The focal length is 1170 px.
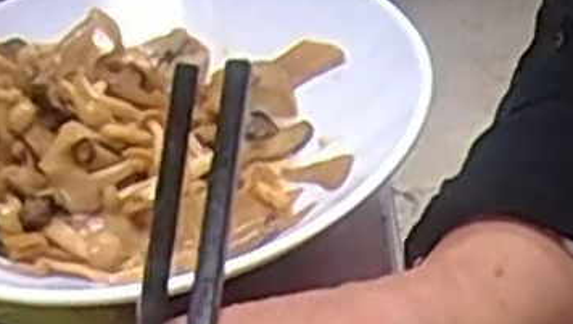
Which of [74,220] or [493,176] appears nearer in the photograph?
[493,176]

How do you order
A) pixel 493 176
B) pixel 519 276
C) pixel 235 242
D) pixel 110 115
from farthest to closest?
pixel 110 115, pixel 235 242, pixel 493 176, pixel 519 276

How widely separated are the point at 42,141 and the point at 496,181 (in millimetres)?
209

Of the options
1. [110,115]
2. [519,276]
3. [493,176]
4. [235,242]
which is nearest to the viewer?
[519,276]

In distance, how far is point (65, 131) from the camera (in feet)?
1.48

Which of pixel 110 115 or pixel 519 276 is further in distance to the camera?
pixel 110 115

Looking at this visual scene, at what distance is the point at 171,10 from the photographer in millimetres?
515

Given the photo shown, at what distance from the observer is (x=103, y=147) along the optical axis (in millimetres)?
450

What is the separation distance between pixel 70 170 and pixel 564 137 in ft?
0.68

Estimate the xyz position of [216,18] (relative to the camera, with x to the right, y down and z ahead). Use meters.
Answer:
(-0.029, -0.060, 0.496)

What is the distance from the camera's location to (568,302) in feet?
0.87

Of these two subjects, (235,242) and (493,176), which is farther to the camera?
(235,242)

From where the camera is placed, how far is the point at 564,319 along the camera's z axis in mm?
264

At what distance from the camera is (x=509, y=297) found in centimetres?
25.9

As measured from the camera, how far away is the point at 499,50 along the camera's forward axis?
72.61 inches

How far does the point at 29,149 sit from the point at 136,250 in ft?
0.21

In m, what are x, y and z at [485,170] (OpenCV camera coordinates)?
(0.052, 0.002, 0.304)

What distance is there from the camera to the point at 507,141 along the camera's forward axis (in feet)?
1.02

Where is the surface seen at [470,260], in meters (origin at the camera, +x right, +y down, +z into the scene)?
(0.042, 0.022, 0.265)

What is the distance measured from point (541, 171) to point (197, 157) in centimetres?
17.9

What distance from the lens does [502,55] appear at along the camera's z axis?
184.0 centimetres

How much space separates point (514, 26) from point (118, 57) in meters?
1.48

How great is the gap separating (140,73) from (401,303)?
27.4 centimetres
